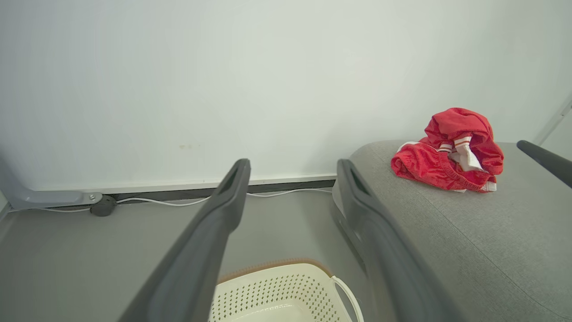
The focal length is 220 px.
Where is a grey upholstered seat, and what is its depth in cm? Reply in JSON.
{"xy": [491, 238], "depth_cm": 35.4}
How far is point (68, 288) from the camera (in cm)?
40.6
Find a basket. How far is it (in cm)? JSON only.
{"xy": [287, 292], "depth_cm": 47.8}
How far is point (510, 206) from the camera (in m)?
0.41
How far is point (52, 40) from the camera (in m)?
0.36
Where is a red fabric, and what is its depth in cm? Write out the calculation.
Position in the image: (422, 164)
Endpoints: (440, 187), (462, 108)
Size in the image = √((462 - 440)² + (187 - 108)²) = 82 px
True size ≈ 16.9 cm
Depth = focal length · true size / size in the image = 220 · 16.9 / 82 = 45.3 cm
